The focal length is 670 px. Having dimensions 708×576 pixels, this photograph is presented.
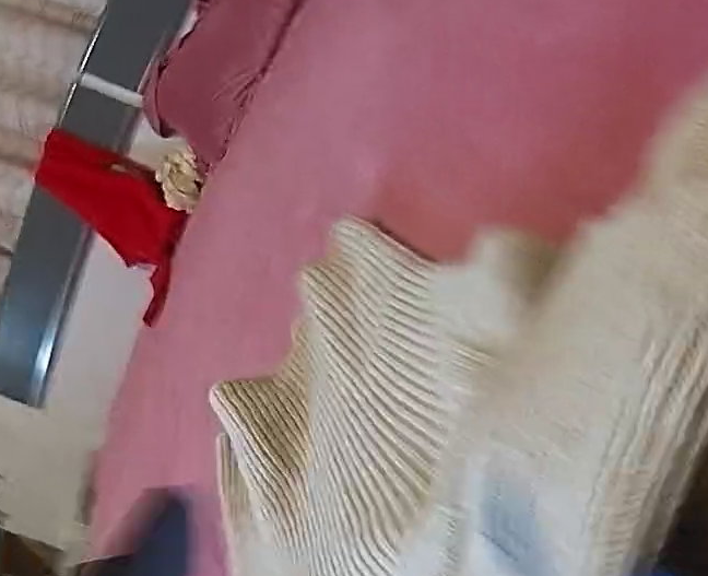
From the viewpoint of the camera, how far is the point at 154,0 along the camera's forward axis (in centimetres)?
148.8

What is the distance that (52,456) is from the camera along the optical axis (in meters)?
1.834

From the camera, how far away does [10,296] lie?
1689mm

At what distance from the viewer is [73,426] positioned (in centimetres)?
181.9

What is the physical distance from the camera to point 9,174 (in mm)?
1581

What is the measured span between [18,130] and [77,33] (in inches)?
11.60

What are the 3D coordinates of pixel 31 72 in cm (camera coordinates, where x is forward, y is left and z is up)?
(150.7, 83.5, 55.5)

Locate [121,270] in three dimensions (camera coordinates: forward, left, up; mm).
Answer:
(1712, 624, 50)

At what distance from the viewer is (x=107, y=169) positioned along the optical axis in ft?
5.015

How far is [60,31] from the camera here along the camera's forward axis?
1484 mm

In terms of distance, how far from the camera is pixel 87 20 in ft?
4.884

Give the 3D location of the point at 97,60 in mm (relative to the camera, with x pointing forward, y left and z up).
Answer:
(1508, 644, 568)

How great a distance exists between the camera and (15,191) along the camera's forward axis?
1600mm
